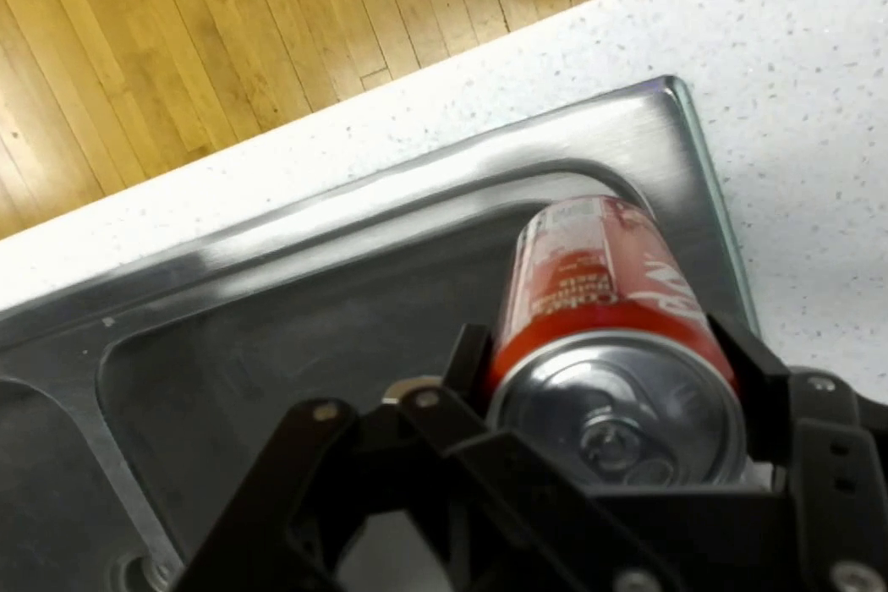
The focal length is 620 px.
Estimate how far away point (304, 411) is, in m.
0.117
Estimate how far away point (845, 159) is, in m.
0.282
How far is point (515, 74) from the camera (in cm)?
29.6
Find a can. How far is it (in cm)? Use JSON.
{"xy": [610, 380], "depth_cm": 13.2}
